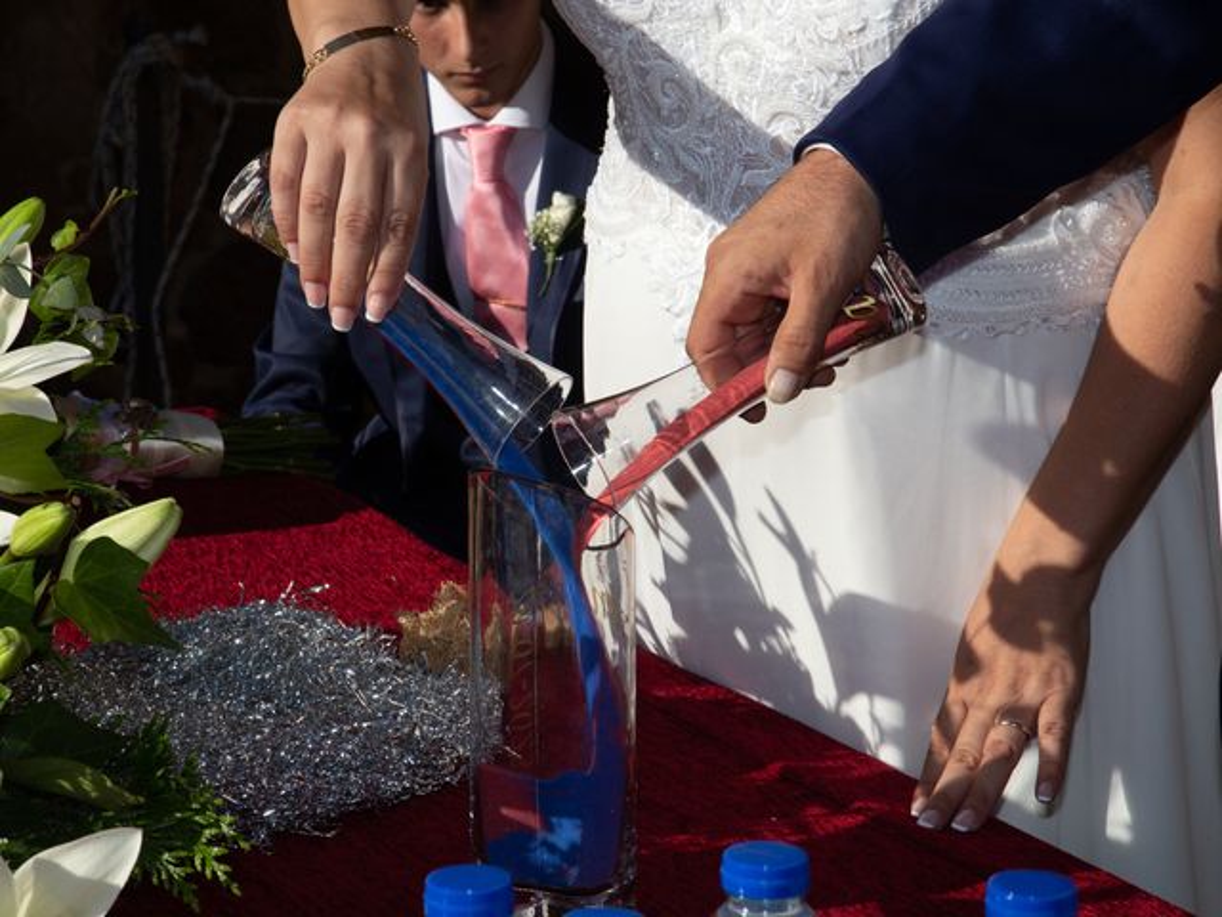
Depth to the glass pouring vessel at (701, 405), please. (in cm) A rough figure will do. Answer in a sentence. The camera is separated from the glass pouring vessel at (701, 405) by 130 cm.
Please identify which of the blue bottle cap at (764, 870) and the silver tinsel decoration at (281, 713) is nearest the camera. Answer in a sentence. Of the blue bottle cap at (764, 870) and the silver tinsel decoration at (281, 713), nearest the camera position is the blue bottle cap.
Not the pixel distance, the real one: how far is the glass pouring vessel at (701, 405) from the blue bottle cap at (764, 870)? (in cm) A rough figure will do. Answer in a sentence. distance from the glass pouring vessel at (701, 405) to the blue bottle cap at (764, 870) is roughly 27 cm
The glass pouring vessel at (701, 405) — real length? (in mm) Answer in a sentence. Measured end to end, the glass pouring vessel at (701, 405) is approximately 181 mm.
